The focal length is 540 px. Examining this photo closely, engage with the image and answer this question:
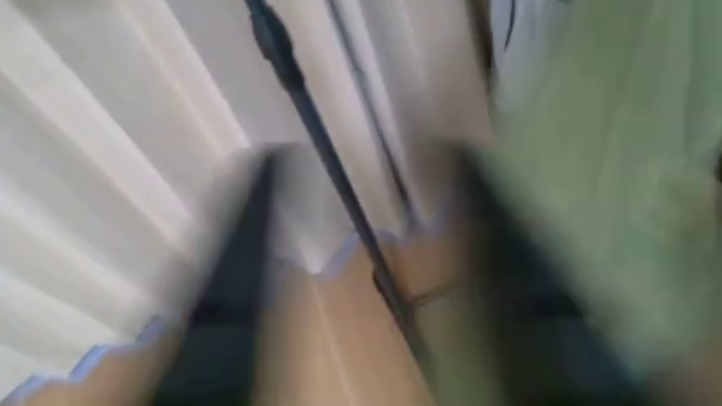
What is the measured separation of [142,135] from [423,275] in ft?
2.251

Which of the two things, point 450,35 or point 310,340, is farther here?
point 310,340

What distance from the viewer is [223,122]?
89.5 centimetres

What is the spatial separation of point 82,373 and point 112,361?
0.091m

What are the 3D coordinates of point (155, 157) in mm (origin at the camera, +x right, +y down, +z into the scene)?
(-339, -75, 863)

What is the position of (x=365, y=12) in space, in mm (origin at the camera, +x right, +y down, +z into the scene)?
(4, -280, 783)

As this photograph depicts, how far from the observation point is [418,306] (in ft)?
3.924

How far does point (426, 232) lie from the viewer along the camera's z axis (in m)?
1.299

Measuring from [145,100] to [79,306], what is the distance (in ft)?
1.837

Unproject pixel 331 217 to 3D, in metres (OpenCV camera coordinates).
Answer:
(-0.068, 0.031, 1.209)

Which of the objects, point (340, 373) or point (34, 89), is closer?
point (34, 89)

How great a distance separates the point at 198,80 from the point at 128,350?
0.852 metres

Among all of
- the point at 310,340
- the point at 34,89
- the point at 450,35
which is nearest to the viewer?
the point at 34,89

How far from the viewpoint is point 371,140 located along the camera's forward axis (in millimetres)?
996

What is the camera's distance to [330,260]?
1.298 m

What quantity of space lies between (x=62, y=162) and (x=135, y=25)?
0.912ft

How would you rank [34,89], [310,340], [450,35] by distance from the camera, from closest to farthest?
[34,89] → [450,35] → [310,340]

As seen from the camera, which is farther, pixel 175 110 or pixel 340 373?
pixel 340 373

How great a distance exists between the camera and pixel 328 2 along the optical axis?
75.3 cm

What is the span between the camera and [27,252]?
94.3 cm

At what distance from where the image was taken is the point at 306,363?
1202 mm

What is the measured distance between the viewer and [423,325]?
1.169m

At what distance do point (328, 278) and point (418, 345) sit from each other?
0.286m
